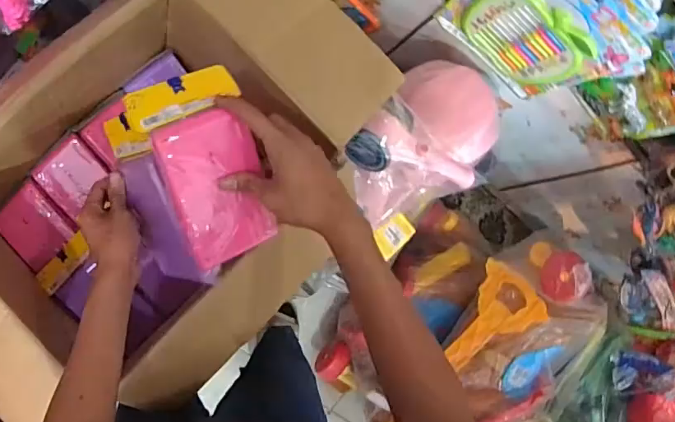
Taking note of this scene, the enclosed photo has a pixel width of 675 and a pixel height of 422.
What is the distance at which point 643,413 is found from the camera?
4.883 feet

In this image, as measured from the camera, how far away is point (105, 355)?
17.93 inches

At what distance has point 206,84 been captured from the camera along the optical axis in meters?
0.514

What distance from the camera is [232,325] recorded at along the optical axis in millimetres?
640

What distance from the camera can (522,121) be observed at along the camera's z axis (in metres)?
1.327

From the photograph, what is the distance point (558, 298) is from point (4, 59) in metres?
1.598

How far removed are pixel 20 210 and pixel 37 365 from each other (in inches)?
12.21

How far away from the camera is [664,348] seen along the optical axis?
4.105 feet

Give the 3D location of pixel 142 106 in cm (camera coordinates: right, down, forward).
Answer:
(-19.7, -10.9, 48.2)

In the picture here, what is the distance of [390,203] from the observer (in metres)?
0.960

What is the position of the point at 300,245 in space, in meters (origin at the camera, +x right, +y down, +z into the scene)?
(-0.051, 0.048, 0.715)

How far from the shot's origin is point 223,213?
1.731 ft

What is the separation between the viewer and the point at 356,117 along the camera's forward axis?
69.1 cm

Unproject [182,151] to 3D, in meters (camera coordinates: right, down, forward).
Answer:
(-0.154, -0.061, 0.489)

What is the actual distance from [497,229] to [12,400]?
1.611 metres
